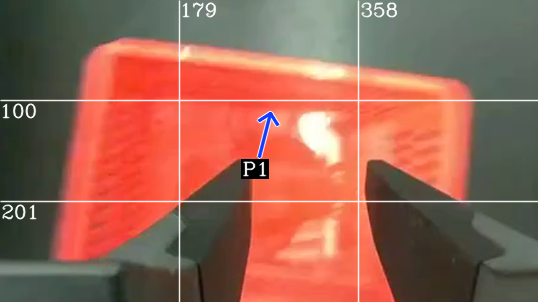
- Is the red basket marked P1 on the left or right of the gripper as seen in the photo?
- left
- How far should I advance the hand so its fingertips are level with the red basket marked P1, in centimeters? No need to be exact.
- 12 cm
